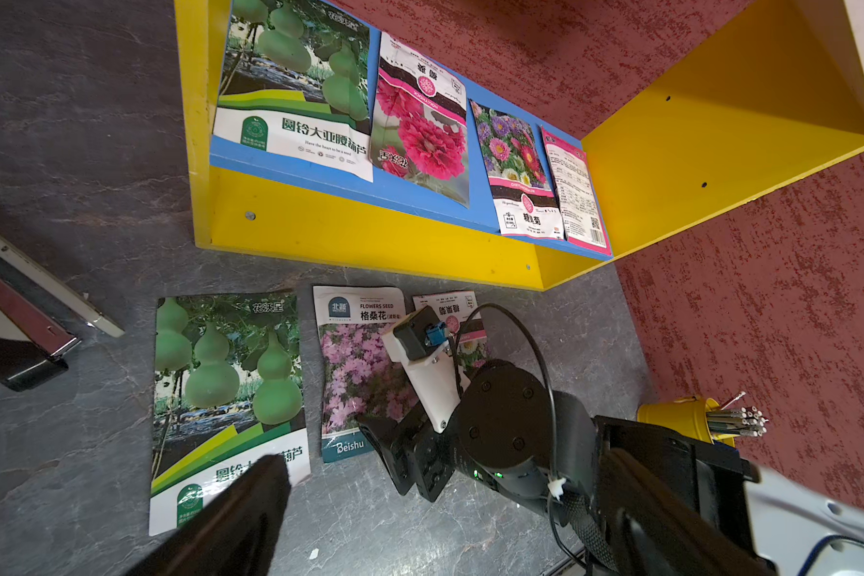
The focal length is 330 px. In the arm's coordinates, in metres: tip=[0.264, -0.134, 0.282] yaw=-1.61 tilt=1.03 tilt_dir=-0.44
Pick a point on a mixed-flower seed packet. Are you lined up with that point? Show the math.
Mixed-flower seed packet: pixel (521, 191)
Where the gripper would land if it went straight down: (283, 454)
Gap right in the picture ≈ 0.194 m
Gap up in the picture ≈ 0.267 m
Picture right, in the arm's axes = (cos(yaw), sin(yaw)) = (cos(-1.61), sin(-1.61)) = (-0.039, -0.999)
Picture up, in the arm's axes = (-sin(yaw), cos(yaw)) = (0.999, -0.039)
Move = gap right × picture right + gap up × picture up = 0.194 × (-0.039, -0.999) + 0.267 × (0.999, -0.039) = (0.259, -0.204) m
Target = tip + move = (0.264, -0.134) + (0.259, -0.204) = (0.523, -0.338) m
Distance to move = √(0.259² + (-0.204)²) = 0.330 m
Lined up (within 0.02 m)? 0.330 ≥ 0.02, so no
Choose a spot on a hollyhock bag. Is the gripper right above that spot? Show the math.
Hollyhock bag: pixel (418, 148)
Where the gripper would land if it went straight down: (283, 454)
Gap right in the picture ≈ 0.050 m
Gap up in the picture ≈ 0.250 m
Picture right, in the arm's axes = (cos(yaw), sin(yaw)) = (cos(-1.61), sin(-1.61)) = (-0.039, -0.999)
Picture up, in the arm's axes = (-sin(yaw), cos(yaw)) = (0.999, -0.039)
Move = gap right × picture right + gap up × picture up = 0.050 × (-0.039, -0.999) + 0.250 × (0.999, -0.039) = (0.248, -0.060) m
Target = tip + move = (0.264, -0.134) + (0.248, -0.060) = (0.512, -0.194) m
Distance to move = √(0.248² + (-0.060)²) = 0.255 m
Lined up (within 0.02 m)? 0.255 ≥ 0.02, so no
